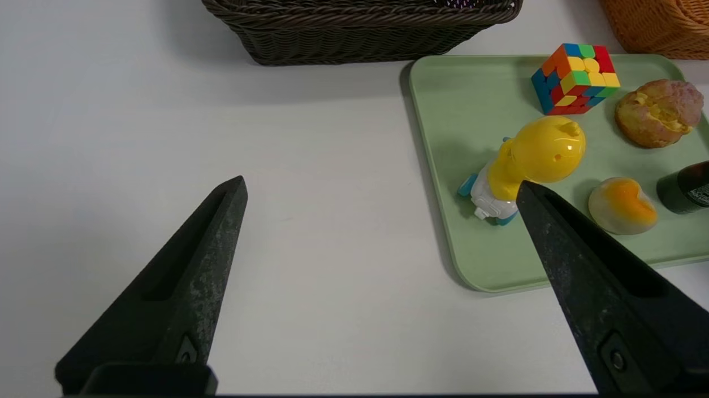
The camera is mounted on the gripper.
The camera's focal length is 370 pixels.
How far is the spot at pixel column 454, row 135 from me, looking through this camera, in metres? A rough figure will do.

0.40

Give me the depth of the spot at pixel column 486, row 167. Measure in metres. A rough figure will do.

0.35

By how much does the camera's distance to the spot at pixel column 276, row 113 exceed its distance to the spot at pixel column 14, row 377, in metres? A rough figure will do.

0.11

